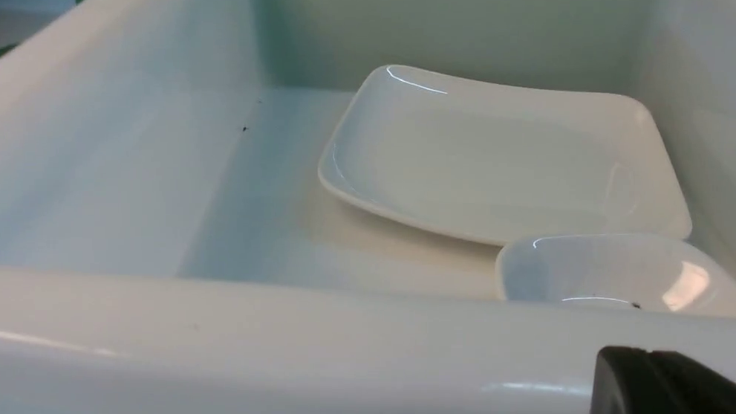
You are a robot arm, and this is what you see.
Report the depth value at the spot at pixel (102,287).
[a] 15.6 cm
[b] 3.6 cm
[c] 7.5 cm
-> [a] 15.6 cm
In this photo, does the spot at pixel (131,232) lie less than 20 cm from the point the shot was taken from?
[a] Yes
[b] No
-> [b] No
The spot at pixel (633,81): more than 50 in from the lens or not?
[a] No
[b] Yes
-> [a] No
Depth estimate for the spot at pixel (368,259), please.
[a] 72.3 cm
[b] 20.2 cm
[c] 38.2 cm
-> [c] 38.2 cm
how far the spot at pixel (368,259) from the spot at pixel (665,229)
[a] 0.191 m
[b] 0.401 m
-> [a] 0.191 m
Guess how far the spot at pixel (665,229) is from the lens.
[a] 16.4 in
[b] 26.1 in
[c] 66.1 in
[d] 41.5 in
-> [a] 16.4 in
